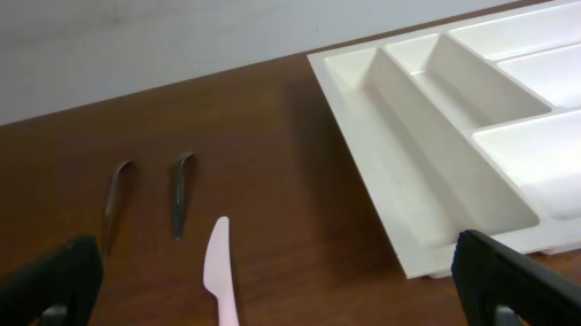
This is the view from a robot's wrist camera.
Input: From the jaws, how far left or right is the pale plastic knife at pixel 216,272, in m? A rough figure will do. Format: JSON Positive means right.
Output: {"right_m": -0.05}
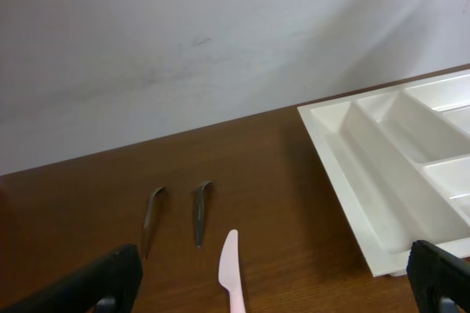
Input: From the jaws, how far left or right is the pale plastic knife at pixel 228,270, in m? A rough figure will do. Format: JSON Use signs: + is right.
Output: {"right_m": -0.05}
